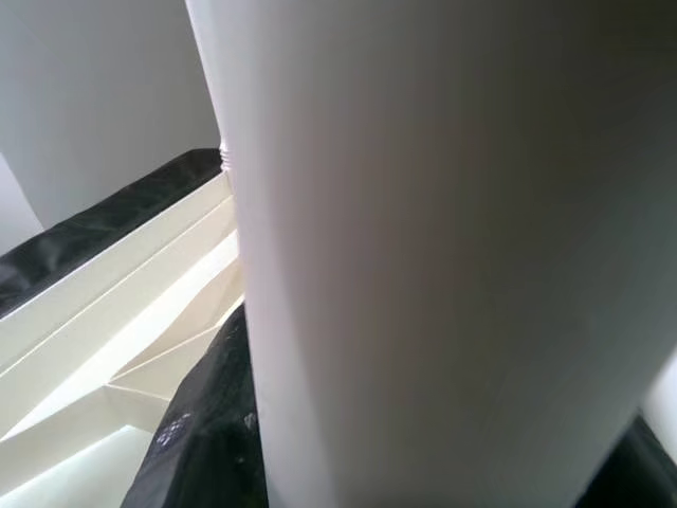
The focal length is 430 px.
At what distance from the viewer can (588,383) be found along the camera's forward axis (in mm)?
55

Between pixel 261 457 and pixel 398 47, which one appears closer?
pixel 398 47

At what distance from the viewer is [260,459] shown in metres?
0.06

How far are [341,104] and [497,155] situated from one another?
0.054 ft

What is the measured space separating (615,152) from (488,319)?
22 millimetres

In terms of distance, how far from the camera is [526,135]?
4.1cm

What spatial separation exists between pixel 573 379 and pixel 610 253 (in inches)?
0.72

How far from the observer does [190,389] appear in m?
0.07

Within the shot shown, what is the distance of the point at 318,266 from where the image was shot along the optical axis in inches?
1.89

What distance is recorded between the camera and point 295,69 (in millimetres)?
40

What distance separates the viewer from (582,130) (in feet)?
0.13

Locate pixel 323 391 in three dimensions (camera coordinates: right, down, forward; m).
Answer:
(-0.002, 0.019, 0.058)

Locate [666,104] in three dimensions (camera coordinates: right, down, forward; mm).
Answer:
(29, -13, 37)

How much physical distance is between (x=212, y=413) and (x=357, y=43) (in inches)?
2.04

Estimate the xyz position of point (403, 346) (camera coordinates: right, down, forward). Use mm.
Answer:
(8, 12, 53)

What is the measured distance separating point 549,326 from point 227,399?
0.147 ft

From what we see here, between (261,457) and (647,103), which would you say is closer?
(647,103)

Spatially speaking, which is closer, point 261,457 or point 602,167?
point 602,167

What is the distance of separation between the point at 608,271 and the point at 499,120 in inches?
0.86

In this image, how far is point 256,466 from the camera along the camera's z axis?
0.06m

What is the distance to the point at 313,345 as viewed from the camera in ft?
0.18
